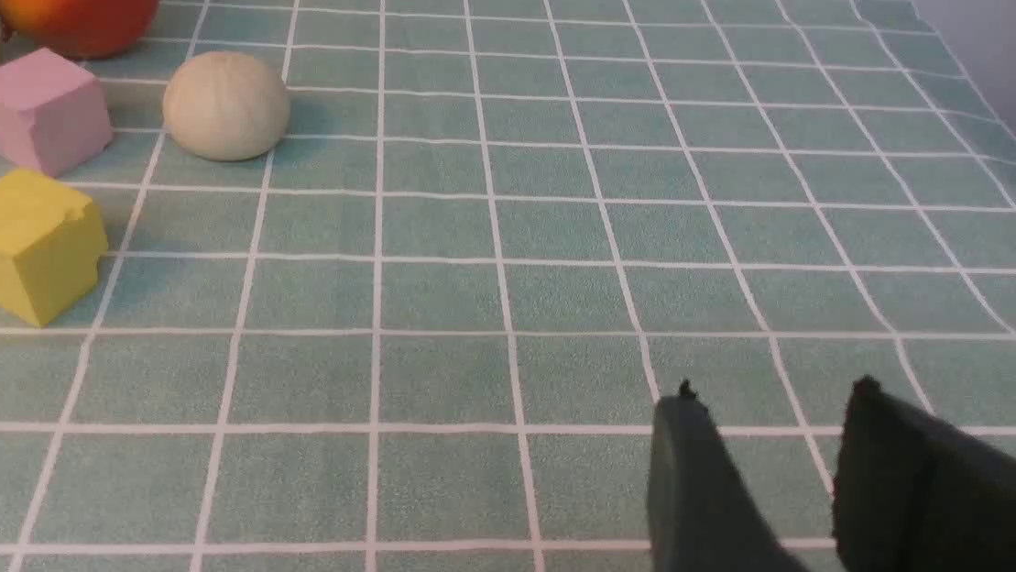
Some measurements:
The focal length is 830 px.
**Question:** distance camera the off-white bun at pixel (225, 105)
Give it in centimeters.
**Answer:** Close to 34.5 cm.

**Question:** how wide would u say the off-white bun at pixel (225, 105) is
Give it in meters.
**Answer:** It measures about 0.053 m.

